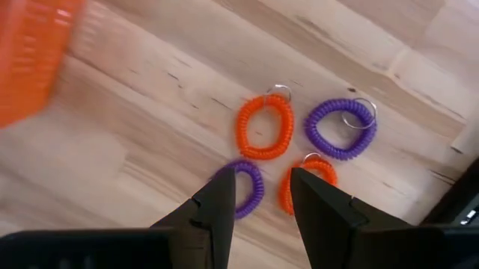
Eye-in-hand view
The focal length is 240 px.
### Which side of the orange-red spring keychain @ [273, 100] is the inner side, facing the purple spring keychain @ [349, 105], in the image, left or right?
Right.

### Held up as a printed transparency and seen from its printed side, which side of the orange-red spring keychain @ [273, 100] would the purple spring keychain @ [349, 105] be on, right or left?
Right.

